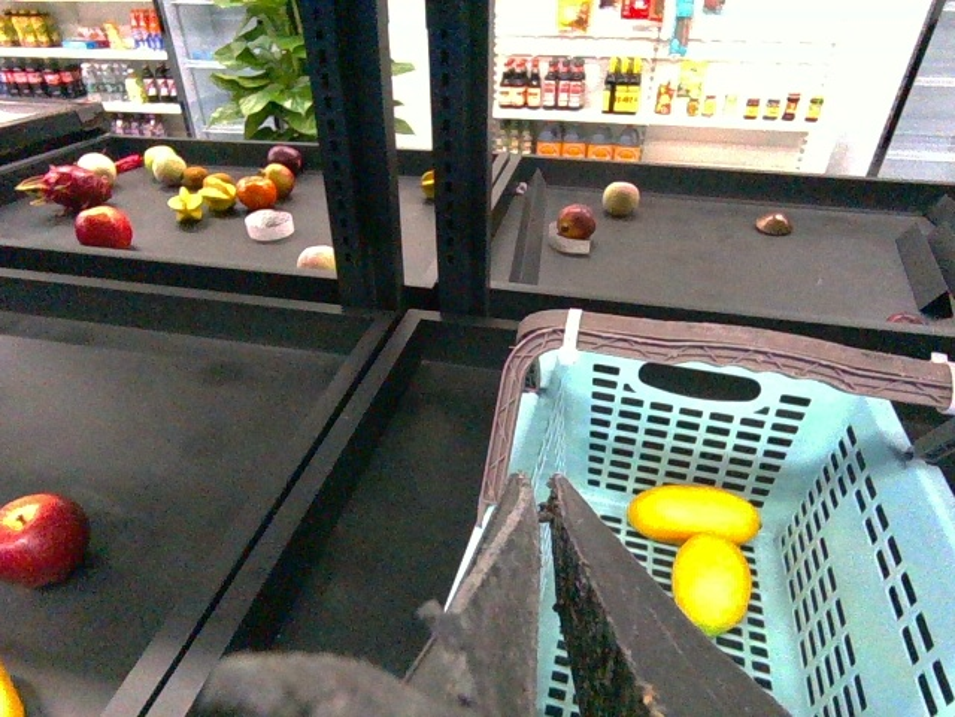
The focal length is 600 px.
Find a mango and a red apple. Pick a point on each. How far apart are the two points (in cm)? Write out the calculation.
Mango: at (694, 513), depth ≈ 53.9 cm
Red apple: at (41, 538), depth ≈ 52.7 cm
Offset in the image plane ≈ 58.8 cm
Depth offset = 53.9 − 52.7 = 1.2 cm
Straight-line distance = √(offset in the image plane² + depth offset²) = √(58.8² + 1.2²) = 58.8 cm
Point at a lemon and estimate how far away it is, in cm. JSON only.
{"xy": [712, 581], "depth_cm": 47.5}
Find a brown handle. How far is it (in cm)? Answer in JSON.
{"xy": [716, 348], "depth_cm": 33.5}
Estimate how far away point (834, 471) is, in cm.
49.4
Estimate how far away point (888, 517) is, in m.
0.406
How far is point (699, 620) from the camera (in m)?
0.476
